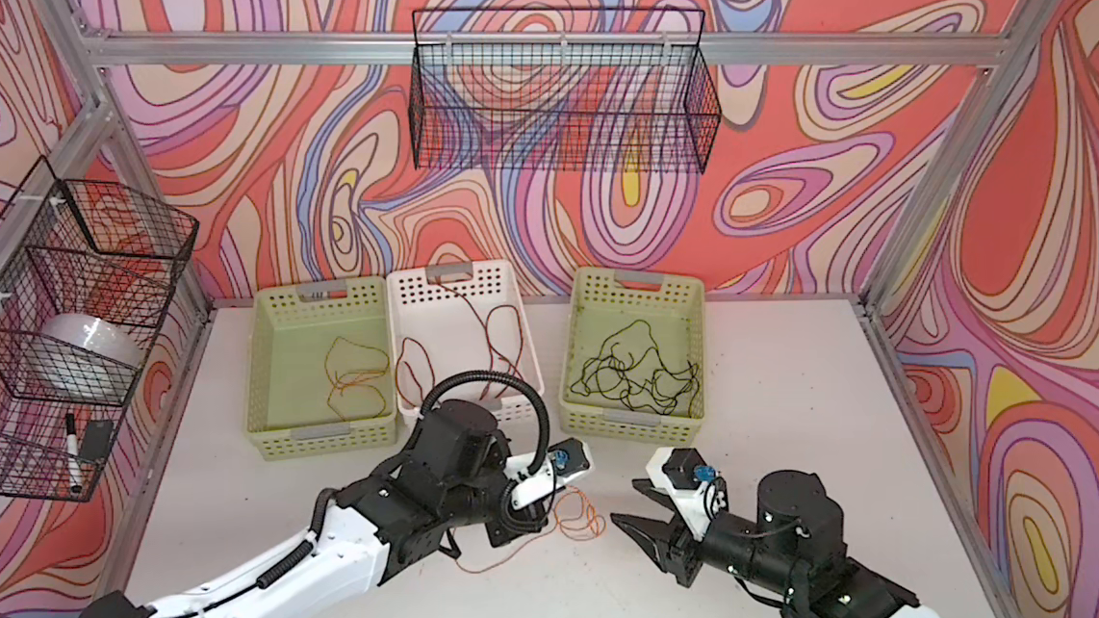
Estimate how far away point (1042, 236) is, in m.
0.893
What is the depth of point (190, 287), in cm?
120.8
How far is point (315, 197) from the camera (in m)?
1.125
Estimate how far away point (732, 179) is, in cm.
111.9
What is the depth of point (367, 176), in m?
1.094
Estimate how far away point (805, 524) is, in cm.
59.5
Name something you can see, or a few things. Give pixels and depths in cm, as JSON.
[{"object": "orange cable", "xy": [359, 385], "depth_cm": 109.7}]
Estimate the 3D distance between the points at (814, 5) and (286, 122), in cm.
73.9
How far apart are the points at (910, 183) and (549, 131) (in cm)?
58.9
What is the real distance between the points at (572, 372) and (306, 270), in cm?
49.4
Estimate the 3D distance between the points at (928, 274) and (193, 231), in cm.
110.5
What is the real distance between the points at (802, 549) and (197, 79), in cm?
94.6
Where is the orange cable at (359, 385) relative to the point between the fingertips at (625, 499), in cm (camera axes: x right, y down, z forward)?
-36.1, -11.9, 31.5
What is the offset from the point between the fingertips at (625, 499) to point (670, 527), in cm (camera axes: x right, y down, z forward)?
3.1, 1.4, -8.2
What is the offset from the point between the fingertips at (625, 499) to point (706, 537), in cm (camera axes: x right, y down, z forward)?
6.6, 2.2, -8.7
